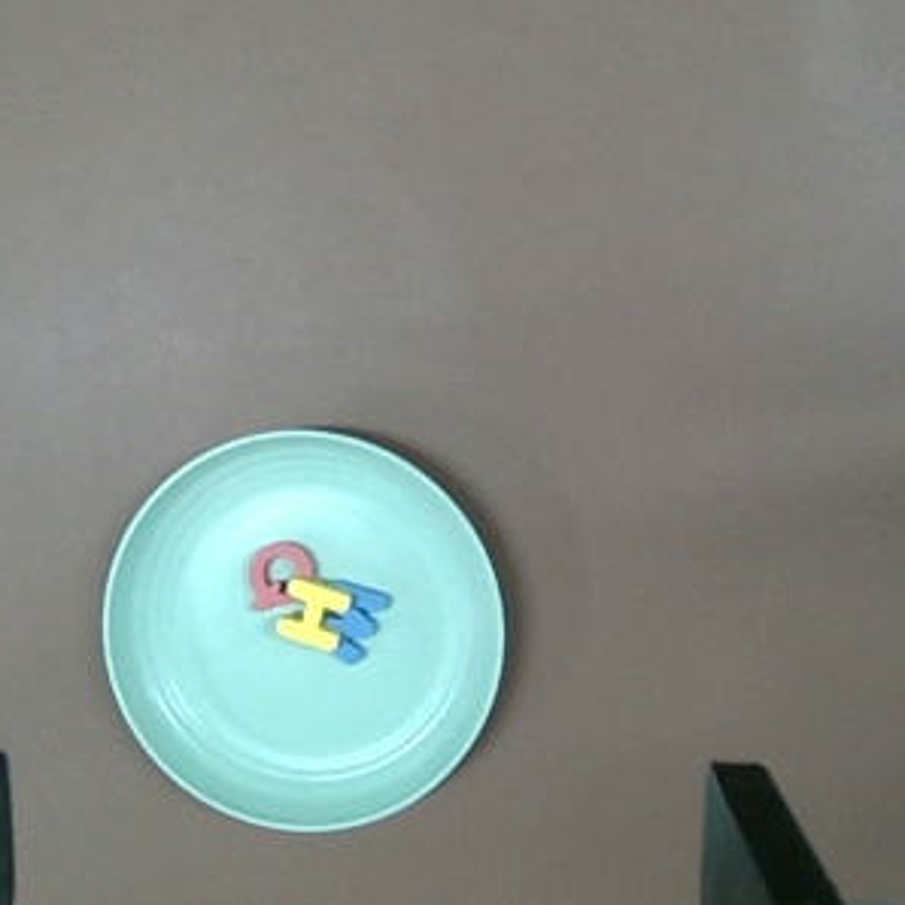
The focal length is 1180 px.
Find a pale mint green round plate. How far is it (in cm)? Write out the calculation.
Location: (286, 736)
Opposite edges: (104, 631), (502, 631)
Size in pixels = 502 − 104 = 398 px
Physical size ≈ 19.8 cm
Distance from the camera = focal length × physical size ÷ size in pixels = 1180 × 19.8 ÷ 398 = 58.7 cm
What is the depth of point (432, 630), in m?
0.590
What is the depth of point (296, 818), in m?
0.584
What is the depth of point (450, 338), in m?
0.591
